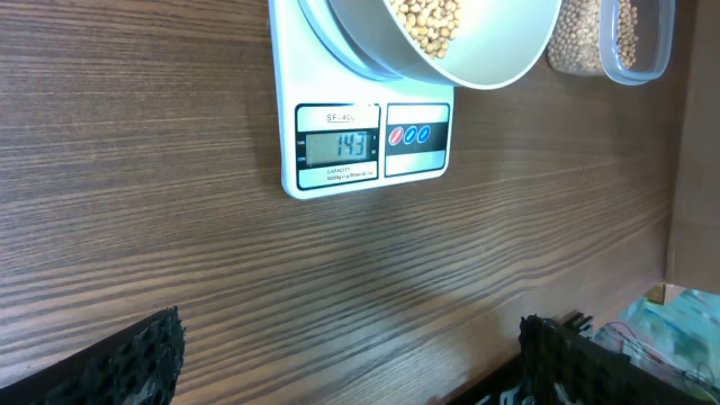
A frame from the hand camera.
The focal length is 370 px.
The end effector reaches the bowl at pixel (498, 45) with its fingertips after moving 9 cm to the right, 6 cm up and 19 cm forward.
Looking down the gripper's axis, the fingertips are behind the scale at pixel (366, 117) by 18 cm.
